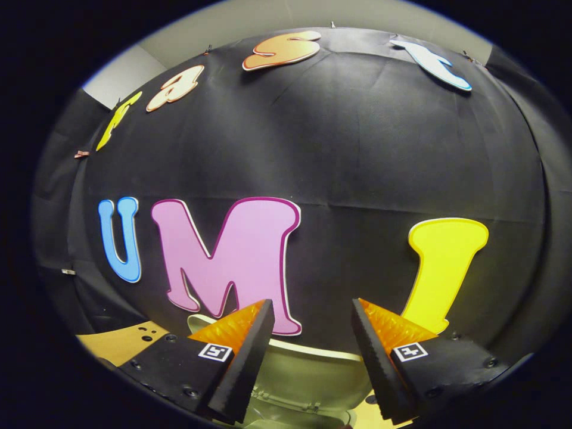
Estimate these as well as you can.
Who's farther from the camera here, the surface at (x=317, y=80) or the surface at (x=437, y=148)? Answer: the surface at (x=317, y=80)
how far away is the surface at (x=161, y=263) from the camera in this shot
Report lengths in cm. Answer: 36.6 cm
Depth reading at the surface at (x=366, y=283)? Report lengths in cm. Answer: 24.7 cm
Depth reading at the surface at (x=381, y=292)? Report lengths in cm. Answer: 24.1 cm
How far is the surface at (x=371, y=284) from me, looking through this camera? Report lengths in cm. Answer: 24.5 cm
What's the distance to the surface at (x=288, y=132) from the camera position? Report lengths in cm. Answer: 28.2 cm
